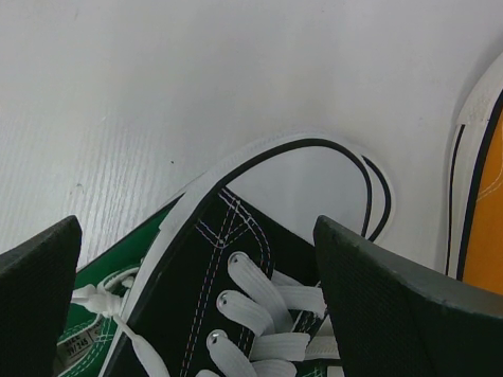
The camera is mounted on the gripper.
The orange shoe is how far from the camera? about 22.5 centimetres
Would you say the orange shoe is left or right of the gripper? right
